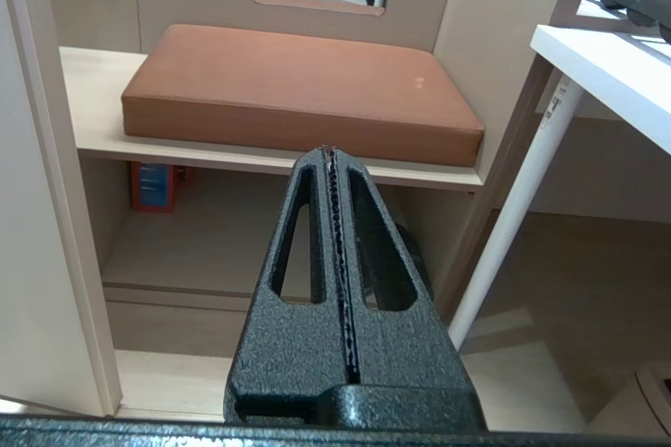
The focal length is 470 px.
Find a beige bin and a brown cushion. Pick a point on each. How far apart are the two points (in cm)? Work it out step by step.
Beige bin: pixel (641, 413), depth ≈ 75.1 cm
Brown cushion: pixel (230, 87), depth ≈ 91.4 cm
Offset across the image ≈ 88.5 cm
Depth offset = 91.4 − 75.1 = 16.3 cm
Straight-line distance = √(offset across the image² + depth offset²) = √(88.5² + 16.3²) = 90.0 cm
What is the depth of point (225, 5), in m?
1.183
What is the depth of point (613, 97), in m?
0.549
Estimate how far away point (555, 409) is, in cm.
100.0
